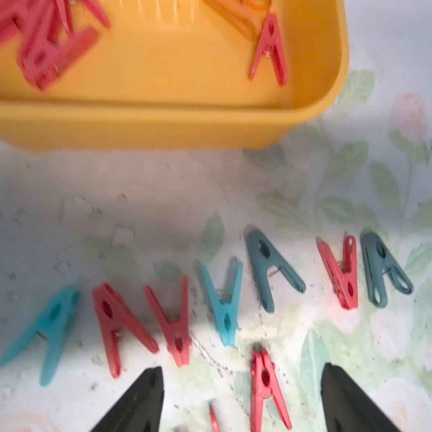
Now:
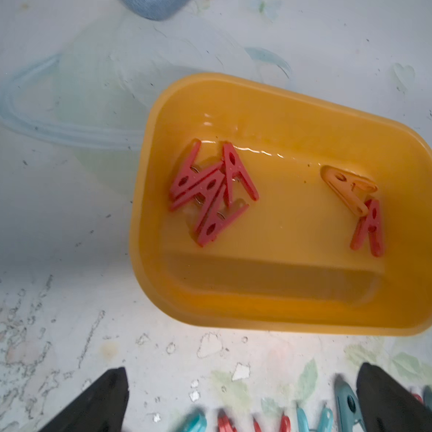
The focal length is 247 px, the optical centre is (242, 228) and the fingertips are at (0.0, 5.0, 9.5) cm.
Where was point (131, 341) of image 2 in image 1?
out of view
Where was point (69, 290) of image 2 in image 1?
out of view
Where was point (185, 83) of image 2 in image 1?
out of view
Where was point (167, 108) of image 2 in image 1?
out of view
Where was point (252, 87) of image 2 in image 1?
out of view
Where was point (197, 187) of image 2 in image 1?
[10, 4]
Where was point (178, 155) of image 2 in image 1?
out of view
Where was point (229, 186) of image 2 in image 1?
[61, 5]
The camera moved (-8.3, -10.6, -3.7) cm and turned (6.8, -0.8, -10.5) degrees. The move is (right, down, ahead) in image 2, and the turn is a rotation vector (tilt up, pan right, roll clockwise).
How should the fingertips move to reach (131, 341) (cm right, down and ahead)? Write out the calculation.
Same point in image 1: out of view, so can't triangulate
Depth by eye ≈ 19.7 cm
Right of the camera ≈ -8.9 cm
Down from the camera ≈ 8.4 cm
From the fingertips = (right, down, depth) − fingertips = (-8.9, 8.4, 19.7) − (0.0, 5.0, 9.5) = (-8.9, 3.4, 10.2) cm
Would closing now pinch that exact spot? no
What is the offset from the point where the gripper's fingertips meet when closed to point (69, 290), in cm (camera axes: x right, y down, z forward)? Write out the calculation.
Same point in image 1: out of view, so can't triangulate
Depth by eye ≈ 19.3 cm
Right of the camera ≈ -13.5 cm
Down from the camera ≈ 4.5 cm
From the fingertips = (right, down, depth) − fingertips = (-13.5, 4.5, 19.3) − (0.0, 5.0, 9.5) = (-13.5, -0.5, 9.8) cm
Would closing now pinch that exact spot? no
